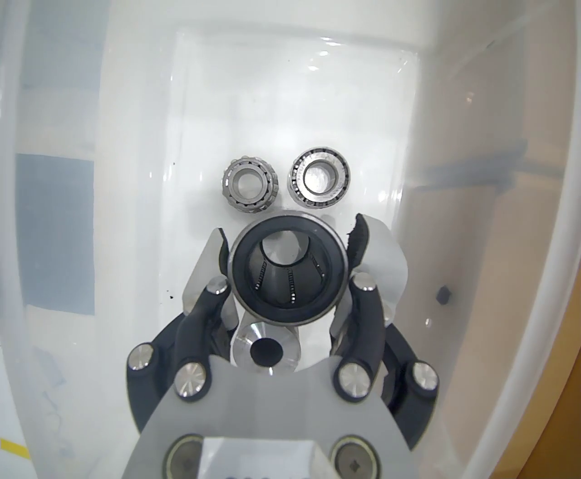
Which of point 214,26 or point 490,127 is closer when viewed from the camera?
point 490,127

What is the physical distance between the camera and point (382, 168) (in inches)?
5.88

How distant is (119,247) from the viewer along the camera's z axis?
162mm

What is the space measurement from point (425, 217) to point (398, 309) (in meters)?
0.064

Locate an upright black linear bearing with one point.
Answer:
(253, 290)

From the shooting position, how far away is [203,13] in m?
0.134

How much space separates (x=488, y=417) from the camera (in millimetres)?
75

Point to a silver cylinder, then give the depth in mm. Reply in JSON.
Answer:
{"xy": [265, 345], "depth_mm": 118}

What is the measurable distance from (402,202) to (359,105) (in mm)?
73

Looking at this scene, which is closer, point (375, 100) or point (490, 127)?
point (490, 127)

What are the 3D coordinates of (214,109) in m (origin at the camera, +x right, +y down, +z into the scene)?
(-0.048, -0.085, 0.147)

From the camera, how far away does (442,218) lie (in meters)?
0.114

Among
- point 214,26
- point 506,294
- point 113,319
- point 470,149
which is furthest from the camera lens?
point 113,319

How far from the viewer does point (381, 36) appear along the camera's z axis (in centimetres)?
13.2

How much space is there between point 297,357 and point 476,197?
4.69 inches

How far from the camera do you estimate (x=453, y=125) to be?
0.110m

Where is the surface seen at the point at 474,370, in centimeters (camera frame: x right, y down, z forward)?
(8.1, 5.8, 8.5)

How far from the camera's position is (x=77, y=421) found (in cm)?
19.4

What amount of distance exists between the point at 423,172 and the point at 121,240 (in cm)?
21.6
